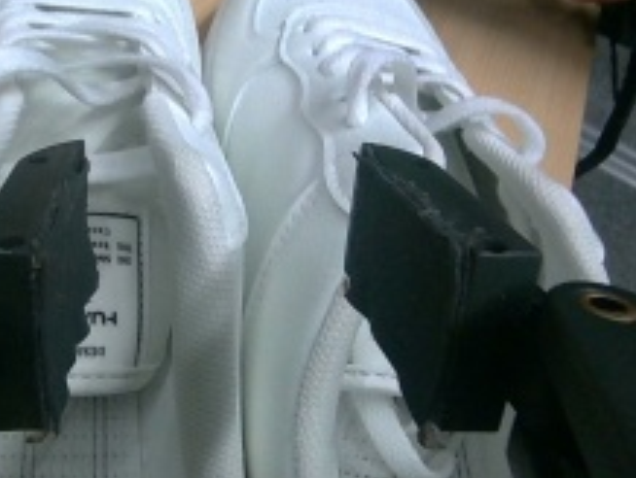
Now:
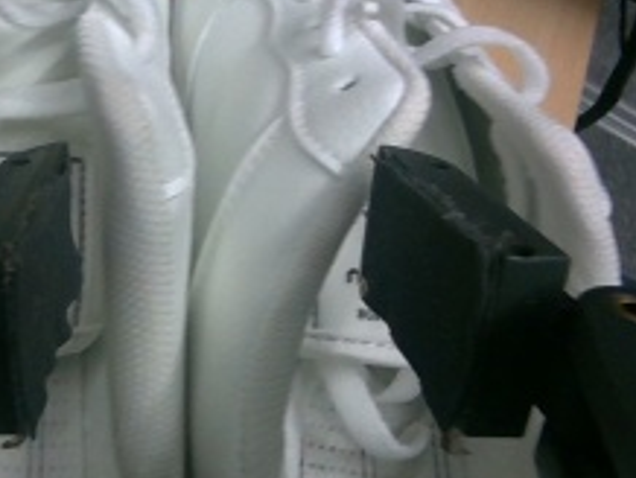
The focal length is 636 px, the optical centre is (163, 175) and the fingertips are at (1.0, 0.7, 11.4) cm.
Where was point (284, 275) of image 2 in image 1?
[327, 316]
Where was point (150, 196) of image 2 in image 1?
[216, 250]
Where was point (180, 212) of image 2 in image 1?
[237, 263]
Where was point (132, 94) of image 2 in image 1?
[200, 166]
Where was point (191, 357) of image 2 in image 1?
[245, 389]
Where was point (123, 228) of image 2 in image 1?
[194, 278]
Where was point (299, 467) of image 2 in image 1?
out of view
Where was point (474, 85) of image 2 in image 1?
[481, 149]
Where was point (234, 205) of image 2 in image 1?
[279, 257]
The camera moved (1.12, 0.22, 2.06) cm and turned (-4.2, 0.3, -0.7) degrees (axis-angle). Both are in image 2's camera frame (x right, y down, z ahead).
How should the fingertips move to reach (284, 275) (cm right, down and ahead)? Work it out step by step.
Same point in image 1: (327, 316)
Lens distortion: small
Without the rotation = (327, 316) rotated by (4.2, -0.3, 0.7) degrees = (320, 270)
Parallax in x = 320 − 284 = 36 px
Pixels from centre = 320 − 163 = 157 px
Depth = (focal length × move right − pixels from centre × move ahead) / parallax = (636 × 1.12 − 157 × 2.06) / 36 = (712.32 − 323.42) / 36 = 388.9 / 36 = 10.8 cm
Right of the camera = (x − centre x) × depth / focal length = (284 − 163) × 10.8 / 636 = 2.1 cm
Down from the camera = (y − centre y) × depth / focal length = (275 − 175) × 10.8 / 636 = 1.7 cm
From the fingertips = (right, down, depth) − fingertips = (2.1, 1.7, 10.8) − (1.0, 0.7, 11.4) = (1.1, 1.0, -0.6) cm
Between the fingers? yes
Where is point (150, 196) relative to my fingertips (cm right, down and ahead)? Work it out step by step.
Same point in image 1: (216, 250)
Lens distortion: small
Without the rotation = (216, 250) rotated by (4.2, -0.3, 0.7) degrees = (212, 204)
Parallax in x = 212 − 150 = 62 px
Pixels from centre = 212 − 163 = 49 px
Depth = (focal length × move right − pixels from centre × move ahead) / parallax = (636 × 1.12 − 49 × 2.06) / 62 = (712.32 − 100.94) / 62 = 611.38 / 62 = 9.9 cm
Right of the camera = (x − centre x) × depth / focal length = (150 − 163) × 9.9 / 636 = -0.2 cm
Down from the camera = (y − centre y) × depth / focal length = (196 − 175) × 9.9 / 636 = 0.3 cm
From the fingertips = (right, down, depth) − fingertips = (-0.2, 0.3, 9.9) − (1.0, 0.7, 11.4) = (-1.2, -0.4, -1.5) cm
Between the fingers? yes
